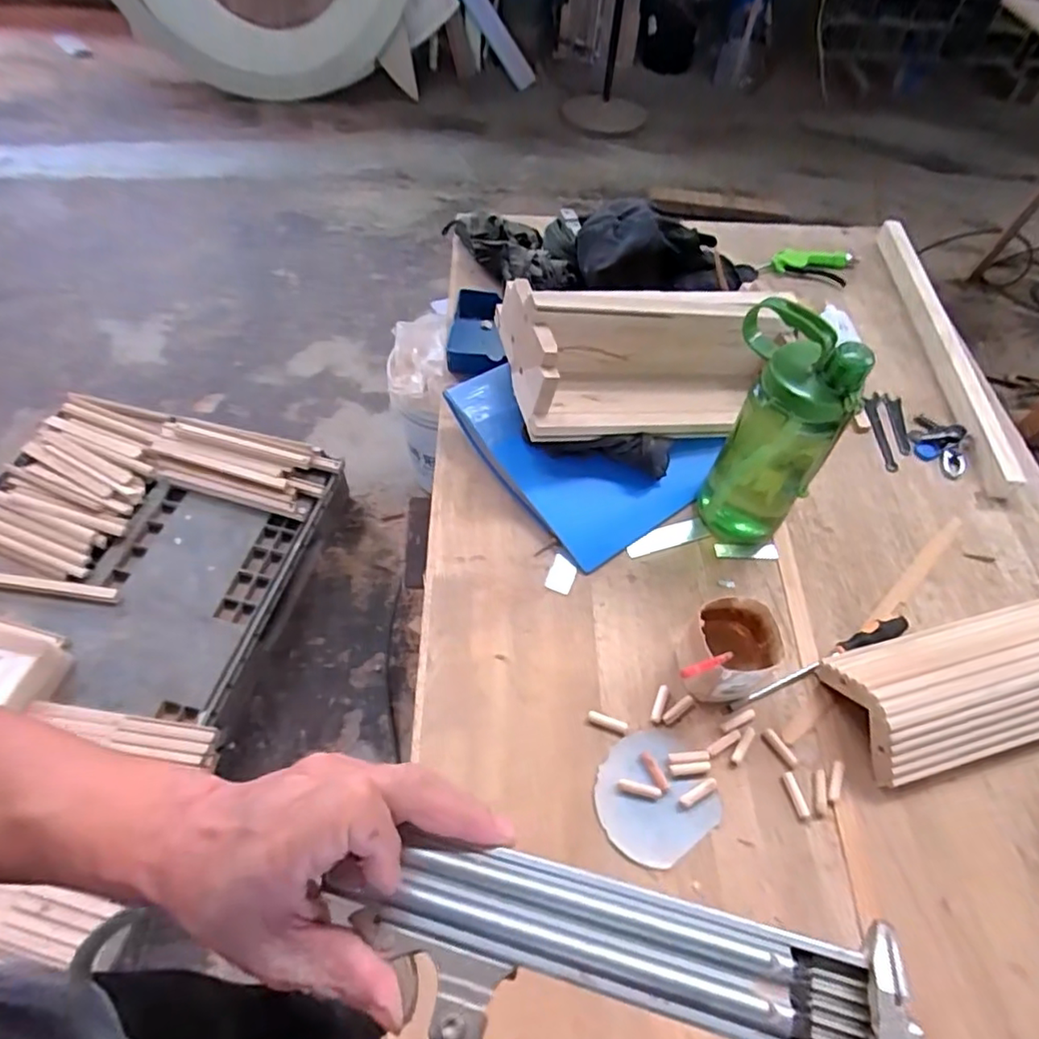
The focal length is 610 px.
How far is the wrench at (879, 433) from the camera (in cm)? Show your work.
Edges: (870, 397), (891, 473)
True size across the line of sight: about 11.2 cm
Size in the image = sqrt((891 - 870)^2 + (473 - 397)^2) = 79 px
Depth = focal length * true size / size in the image = 610 * 11.2 / 79 = 86.5 cm
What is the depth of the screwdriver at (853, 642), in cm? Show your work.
Edges: (732, 704), (909, 622)
True size across the line of sight: about 20.9 cm
Size in the image = sqrt((909 - 732)^2 + (704 - 622)^2) = 195 px
Depth = focal length * true size / size in the image = 610 * 20.9 / 195 = 65.4 cm
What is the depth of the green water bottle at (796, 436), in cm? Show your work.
Edges: (812, 310), (751, 546)
True size across the line of sight: about 26.7 cm
Size in the image = sqrt((812 - 751)^2 + (546 - 310)^2) = 244 px
Depth = focal length * true size / size in the image = 610 * 26.7 / 244 = 66.8 cm
